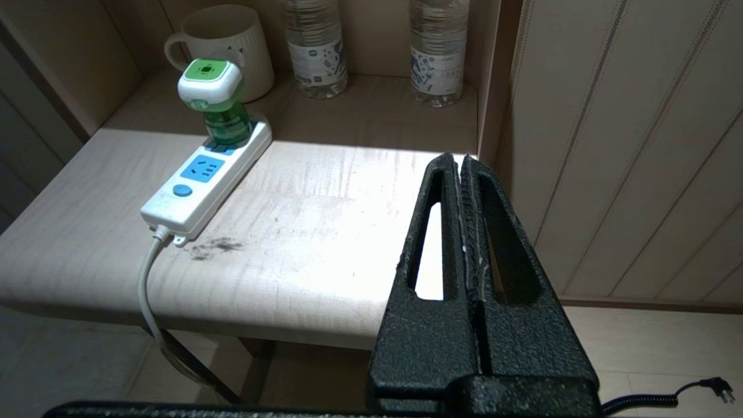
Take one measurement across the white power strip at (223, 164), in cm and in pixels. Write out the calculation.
Actual size ~ 16.2 cm
Edges: (165, 225), (266, 120)
Size in the image = sqrt((266 - 165)**2 + (225 - 120)**2) = 146 px
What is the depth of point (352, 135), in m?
0.522
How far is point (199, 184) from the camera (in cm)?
43.5
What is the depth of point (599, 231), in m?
0.841
